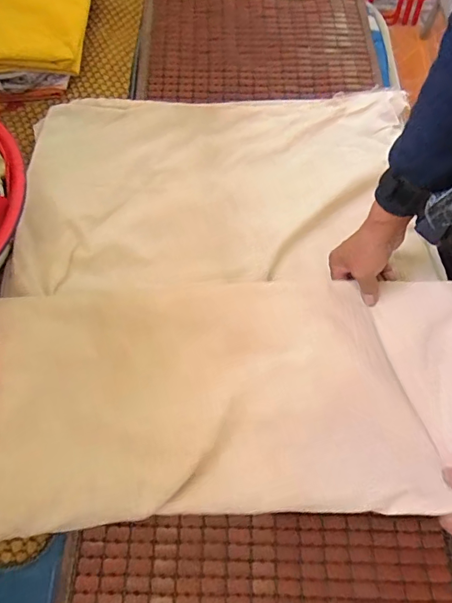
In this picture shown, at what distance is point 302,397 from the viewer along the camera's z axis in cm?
53.6

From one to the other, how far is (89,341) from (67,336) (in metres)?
0.028

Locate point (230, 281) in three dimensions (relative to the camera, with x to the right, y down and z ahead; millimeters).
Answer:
(7, -34, 605)

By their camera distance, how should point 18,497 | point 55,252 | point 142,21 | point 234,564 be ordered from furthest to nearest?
1. point 142,21
2. point 55,252
3. point 234,564
4. point 18,497

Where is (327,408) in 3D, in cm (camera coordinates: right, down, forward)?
(12.4, 12.4, 52.9)

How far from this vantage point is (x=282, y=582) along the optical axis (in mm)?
538

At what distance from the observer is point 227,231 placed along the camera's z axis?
649 millimetres

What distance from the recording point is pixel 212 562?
1.802 feet

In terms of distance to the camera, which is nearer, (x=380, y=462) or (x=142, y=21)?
(x=380, y=462)

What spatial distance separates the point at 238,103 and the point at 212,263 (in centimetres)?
32.5

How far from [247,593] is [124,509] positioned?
172 mm

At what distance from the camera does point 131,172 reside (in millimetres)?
674

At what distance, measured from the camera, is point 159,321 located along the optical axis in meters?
0.580

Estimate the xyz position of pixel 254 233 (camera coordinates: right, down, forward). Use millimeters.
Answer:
(45, -111, 642)

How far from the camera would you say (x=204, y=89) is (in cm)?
75.7

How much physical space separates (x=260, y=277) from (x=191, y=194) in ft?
0.627

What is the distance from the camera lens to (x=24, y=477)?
50.1 cm

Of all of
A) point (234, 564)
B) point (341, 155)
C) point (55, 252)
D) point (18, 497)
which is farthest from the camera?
point (341, 155)

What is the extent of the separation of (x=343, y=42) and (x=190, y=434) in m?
0.793

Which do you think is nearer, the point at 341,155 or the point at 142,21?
the point at 341,155

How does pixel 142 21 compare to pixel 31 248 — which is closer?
pixel 31 248

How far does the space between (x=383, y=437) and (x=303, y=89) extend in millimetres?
615

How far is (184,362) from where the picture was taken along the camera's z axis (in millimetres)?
564
